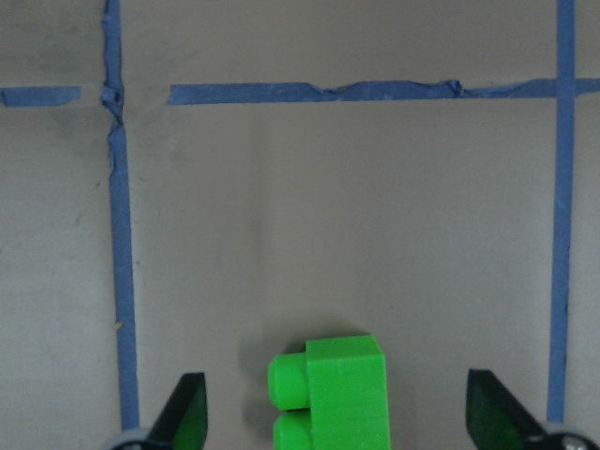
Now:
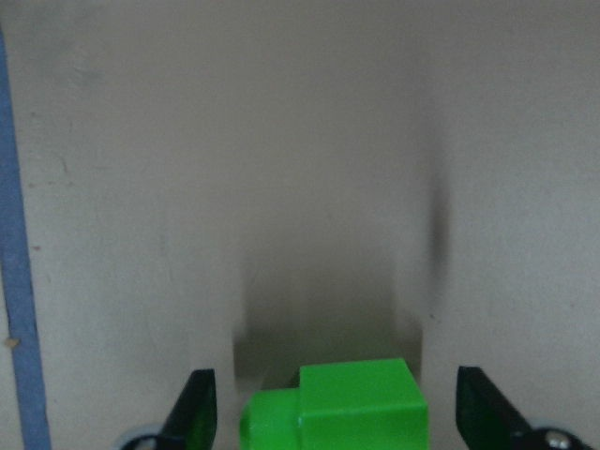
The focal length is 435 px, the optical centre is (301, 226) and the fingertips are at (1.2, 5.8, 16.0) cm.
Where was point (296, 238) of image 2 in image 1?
[304, 256]
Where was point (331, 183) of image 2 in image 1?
[326, 220]
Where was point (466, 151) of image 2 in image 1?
[410, 199]
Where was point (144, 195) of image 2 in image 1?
[208, 229]
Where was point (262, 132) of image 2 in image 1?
[283, 189]
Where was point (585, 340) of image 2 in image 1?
[493, 323]
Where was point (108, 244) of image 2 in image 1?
[183, 260]
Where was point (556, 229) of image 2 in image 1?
[470, 249]
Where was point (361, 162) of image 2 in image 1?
[344, 207]
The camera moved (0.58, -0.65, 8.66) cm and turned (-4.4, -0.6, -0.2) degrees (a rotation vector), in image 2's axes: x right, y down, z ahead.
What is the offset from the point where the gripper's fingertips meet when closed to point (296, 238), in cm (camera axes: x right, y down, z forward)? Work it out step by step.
Match in image 1: (304, 256)
Lens distortion: small, but the shift is too small to rely on once the turn is undone
Depth ≈ 15.2 cm
Right of the camera = (x − centre x) × depth ÷ focal length = (296 − 301) × 15.2 ÷ 435 = -0.2 cm
Down from the camera = (y − centre y) × depth ÷ focal length = (238 − 226) × 15.2 ÷ 435 = 0.4 cm
From the fingertips = (right, down, depth) − fingertips = (-0.2, 0.4, 15.2) − (1.2, 5.8, 16.0) = (-1.4, -5.4, -0.8) cm
Would closing now pinch that exact spot? no
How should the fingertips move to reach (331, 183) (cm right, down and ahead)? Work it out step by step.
Match in image 1: (326, 220)
Lens distortion: small
With the camera's turn undone = (326, 220) rotated by (4.4, 0.6, 0.2) degrees = (331, 187)
Parallax in y = 187 − 183 = 4 px, too small to triangulate
Depth ≈ 14.9 cm
Right of the camera = (x − centre x) × depth ÷ focal length = (331 − 301) × 14.9 ÷ 435 = 1.0 cm
Down from the camera = (y − centre y) × depth ÷ focal length = (183 − 226) × 14.9 ÷ 435 = -1.5 cm
From the fingertips = (right, down, depth) − fingertips = (1.0, -1.5, 14.9) − (1.2, 5.8, 16.0) = (-0.2, -7.3, -1.1) cm
Would closing now pinch that exact spot? no
